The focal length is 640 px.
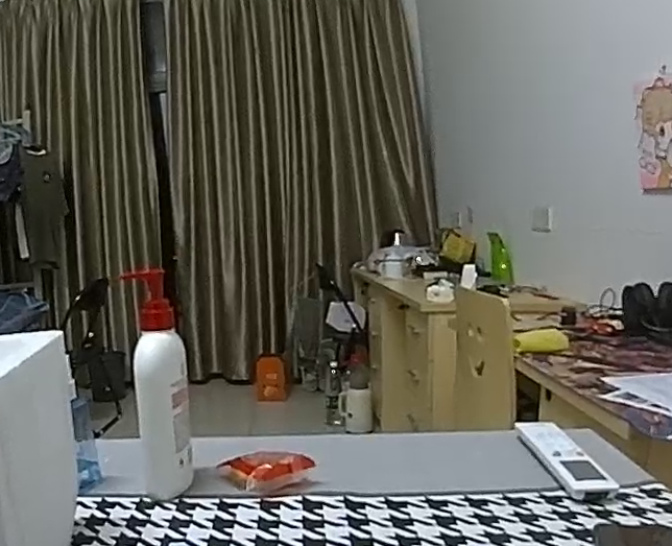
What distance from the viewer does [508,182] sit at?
2.787m

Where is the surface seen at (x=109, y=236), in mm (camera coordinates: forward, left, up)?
(3918, 1425, 267)

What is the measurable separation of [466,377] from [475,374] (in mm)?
51

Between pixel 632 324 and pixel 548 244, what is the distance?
1005mm

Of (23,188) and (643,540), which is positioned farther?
(23,188)

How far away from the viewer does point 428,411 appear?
6.606 ft

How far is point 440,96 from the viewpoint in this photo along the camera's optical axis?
12.258 ft

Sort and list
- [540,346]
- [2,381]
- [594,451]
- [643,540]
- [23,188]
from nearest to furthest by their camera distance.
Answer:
[2,381] → [643,540] → [594,451] → [540,346] → [23,188]

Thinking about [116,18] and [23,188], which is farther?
[116,18]

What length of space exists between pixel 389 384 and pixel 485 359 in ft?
5.124

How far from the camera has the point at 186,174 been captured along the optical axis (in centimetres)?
394.3

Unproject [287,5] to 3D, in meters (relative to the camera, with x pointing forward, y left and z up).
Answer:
(3.964, 0.247, 1.774)

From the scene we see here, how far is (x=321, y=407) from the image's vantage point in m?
3.430

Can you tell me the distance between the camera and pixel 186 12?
3.896 meters

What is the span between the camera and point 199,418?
325.2cm

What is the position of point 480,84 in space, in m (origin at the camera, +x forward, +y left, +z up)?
(3.021, -0.725, 0.946)

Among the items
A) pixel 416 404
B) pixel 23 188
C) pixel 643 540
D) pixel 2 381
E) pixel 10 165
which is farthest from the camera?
pixel 23 188

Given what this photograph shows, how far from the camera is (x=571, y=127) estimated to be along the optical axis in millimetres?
2107

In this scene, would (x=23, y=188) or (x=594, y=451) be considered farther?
(x=23, y=188)

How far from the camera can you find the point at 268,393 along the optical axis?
3.572 meters

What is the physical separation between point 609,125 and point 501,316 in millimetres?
1000

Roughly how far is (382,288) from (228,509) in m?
2.280

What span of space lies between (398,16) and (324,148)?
3.504ft
